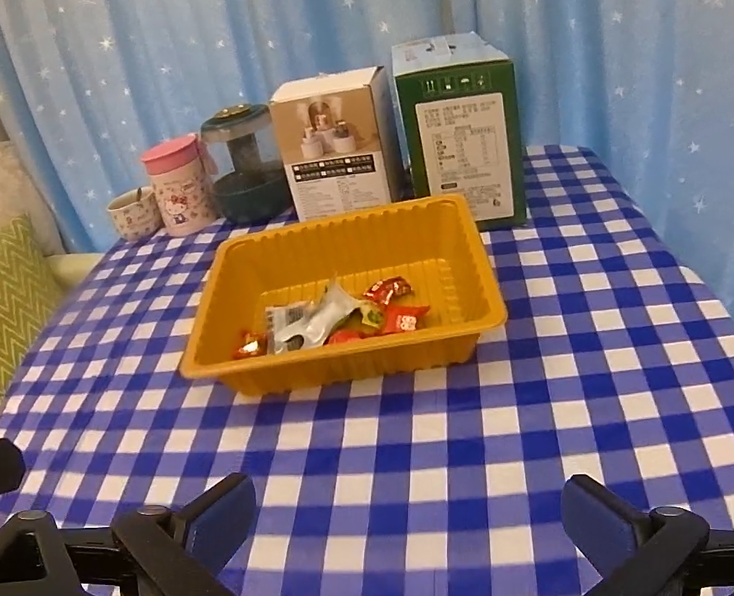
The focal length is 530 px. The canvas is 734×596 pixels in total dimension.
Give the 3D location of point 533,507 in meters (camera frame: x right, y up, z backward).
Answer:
(0.112, -0.141, -0.335)

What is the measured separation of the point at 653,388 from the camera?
15.39 inches

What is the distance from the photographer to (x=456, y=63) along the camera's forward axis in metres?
0.531

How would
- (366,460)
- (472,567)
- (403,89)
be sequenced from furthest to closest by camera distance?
(403,89)
(366,460)
(472,567)

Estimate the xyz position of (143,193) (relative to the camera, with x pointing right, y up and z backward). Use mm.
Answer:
(-387, 186, -875)

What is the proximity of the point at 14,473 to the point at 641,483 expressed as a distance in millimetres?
366

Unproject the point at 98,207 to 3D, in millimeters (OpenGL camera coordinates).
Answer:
(-739, 260, -1354)

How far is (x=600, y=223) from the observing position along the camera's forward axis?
60.3cm

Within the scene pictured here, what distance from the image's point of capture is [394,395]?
45.2 centimetres

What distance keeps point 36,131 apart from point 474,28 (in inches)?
46.25

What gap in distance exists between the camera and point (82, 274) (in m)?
1.310

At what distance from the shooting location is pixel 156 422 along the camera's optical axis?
0.484 meters

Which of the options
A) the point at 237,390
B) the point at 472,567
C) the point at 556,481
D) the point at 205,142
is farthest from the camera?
the point at 205,142

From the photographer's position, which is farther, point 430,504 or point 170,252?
point 170,252

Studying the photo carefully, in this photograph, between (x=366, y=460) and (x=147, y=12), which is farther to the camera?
(x=147, y=12)

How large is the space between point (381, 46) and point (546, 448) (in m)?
0.651

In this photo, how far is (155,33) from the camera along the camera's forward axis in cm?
97.0

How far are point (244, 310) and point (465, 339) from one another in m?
0.249

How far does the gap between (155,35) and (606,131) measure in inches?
35.17

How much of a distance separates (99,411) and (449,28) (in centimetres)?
74.0

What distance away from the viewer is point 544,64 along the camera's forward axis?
2.499 feet

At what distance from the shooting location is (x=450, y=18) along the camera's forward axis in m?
0.791

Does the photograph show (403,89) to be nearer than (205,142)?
Yes
